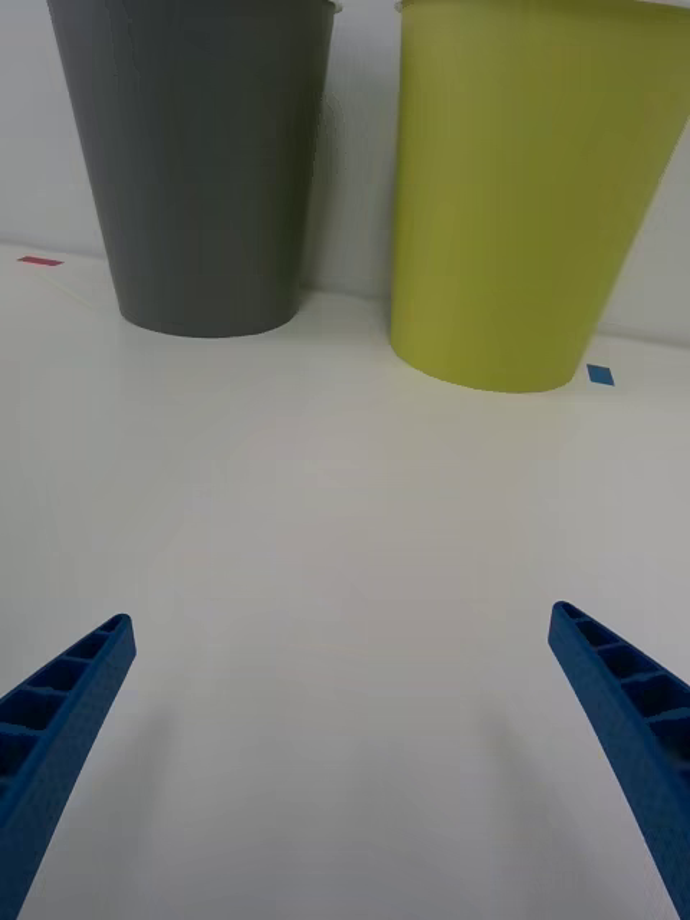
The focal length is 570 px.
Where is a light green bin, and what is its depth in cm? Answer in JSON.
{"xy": [526, 187], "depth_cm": 33.4}
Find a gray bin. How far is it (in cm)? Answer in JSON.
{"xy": [203, 158], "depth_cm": 37.6}
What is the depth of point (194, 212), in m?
0.397
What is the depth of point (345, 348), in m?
0.459
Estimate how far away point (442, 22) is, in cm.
31.2
